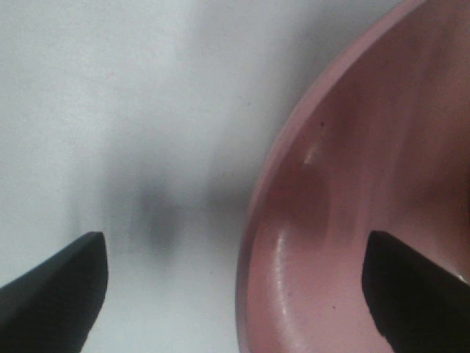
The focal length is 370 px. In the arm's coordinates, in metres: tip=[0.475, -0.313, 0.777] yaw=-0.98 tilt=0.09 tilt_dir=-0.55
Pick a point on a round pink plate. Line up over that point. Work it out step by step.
Round pink plate: at (352, 147)
Where the gripper would land: (231, 236)
Gap right in the image ≈ 0.042 m
Gap up in the image ≈ 0.033 m
Image right, in the arm's axes = (cos(yaw), sin(yaw)) = (cos(-0.98), sin(-0.98)) = (0.557, -0.830)
Image up, in the arm's axes = (-sin(yaw), cos(yaw)) = (0.830, 0.557)
Move = gap right * image right + gap up * image up = 0.042 * (0.557, -0.830) + 0.033 * (0.830, 0.557) = (0.051, -0.016) m
New position = tip + move = (0.475, -0.313) + (0.051, -0.016) = (0.526, -0.329) m
Distance to move = sqrt(0.051^2 + (-0.016)^2) = 0.053 m
Already lined up (within 0.02 m)? 0.053 >= 0.02, so no
